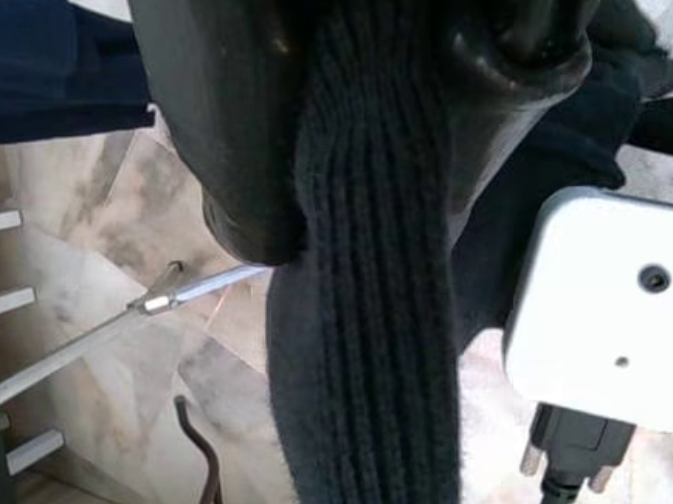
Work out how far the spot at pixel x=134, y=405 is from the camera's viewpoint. Estimated at 134.5 cm.
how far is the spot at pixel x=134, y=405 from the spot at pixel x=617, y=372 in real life About 134.8 cm.
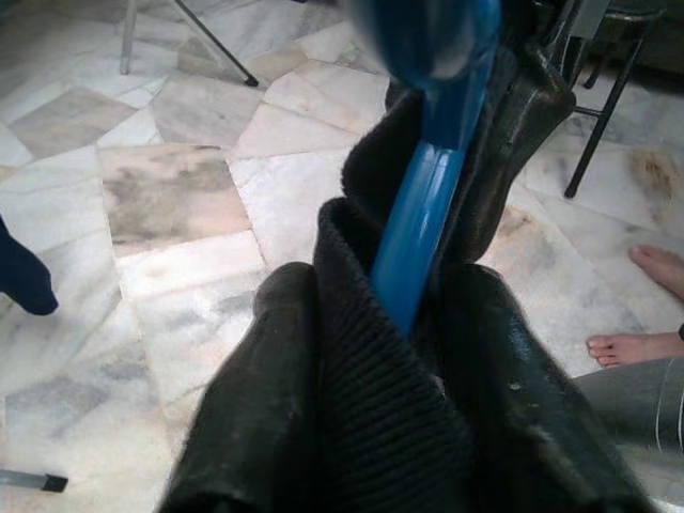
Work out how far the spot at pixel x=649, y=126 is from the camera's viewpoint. Estimated at 113.1 cm.
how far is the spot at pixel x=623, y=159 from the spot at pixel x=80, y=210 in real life About 134.7 cm.
